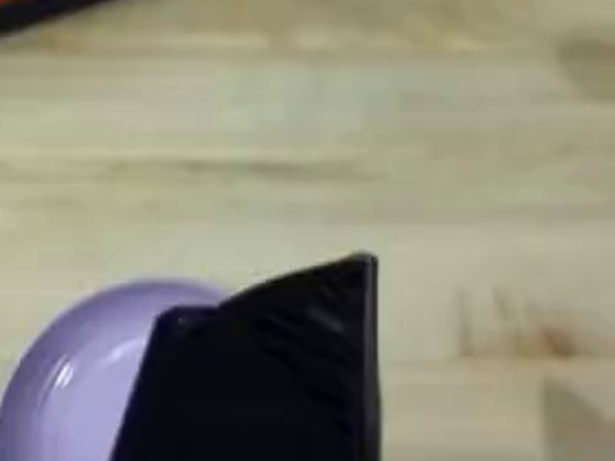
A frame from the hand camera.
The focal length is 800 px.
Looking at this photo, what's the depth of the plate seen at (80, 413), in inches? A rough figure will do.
20
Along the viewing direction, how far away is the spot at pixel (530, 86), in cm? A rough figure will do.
56
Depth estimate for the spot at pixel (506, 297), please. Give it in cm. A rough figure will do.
51
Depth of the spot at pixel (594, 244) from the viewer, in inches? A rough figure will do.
20
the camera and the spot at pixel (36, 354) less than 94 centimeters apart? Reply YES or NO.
YES
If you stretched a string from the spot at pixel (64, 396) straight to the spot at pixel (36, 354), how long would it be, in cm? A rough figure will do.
3
